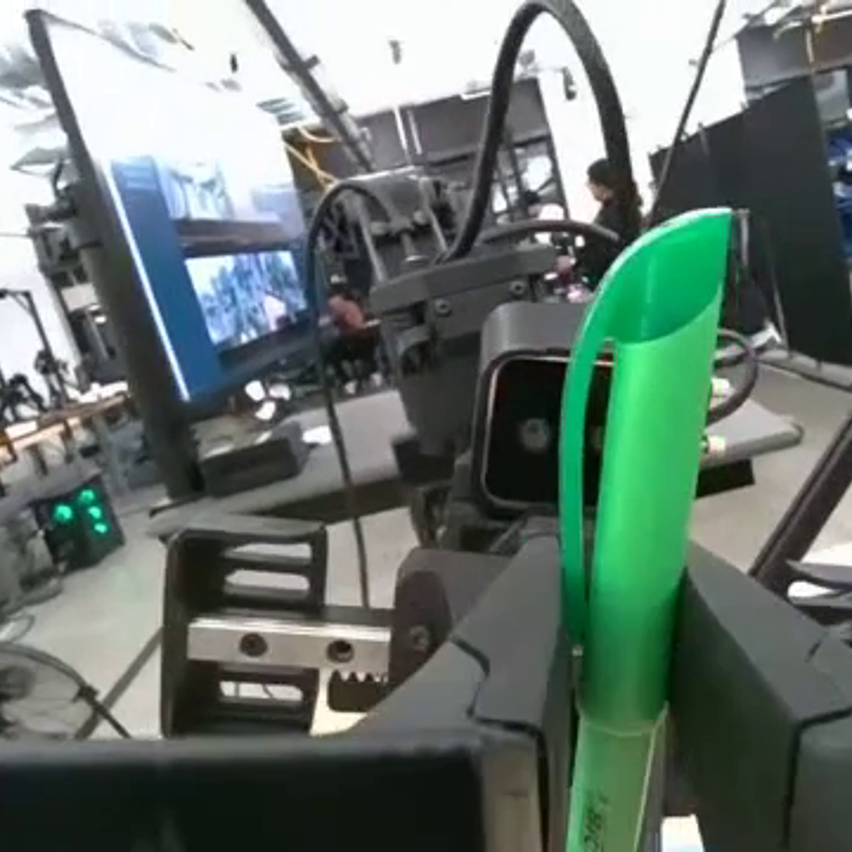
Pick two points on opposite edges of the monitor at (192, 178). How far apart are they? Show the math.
Physical size: about 42.1 cm
Endpoints: (141, 56), (273, 367)
Size in pixels = sqrt((273 - 141)^2 + (367 - 56)^2) = 338 px
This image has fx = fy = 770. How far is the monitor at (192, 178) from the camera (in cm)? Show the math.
Distance from the camera = focal length * physical size / size in pixels = 770 * 42.1 / 338 = 95.9 cm
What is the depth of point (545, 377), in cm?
19.3
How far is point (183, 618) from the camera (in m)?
0.181
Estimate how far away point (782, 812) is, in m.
0.062
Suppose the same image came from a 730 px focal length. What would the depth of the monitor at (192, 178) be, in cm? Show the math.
Distance from the camera = focal length * physical size / size in pixels = 730 * 42.1 / 338 = 90.9 cm
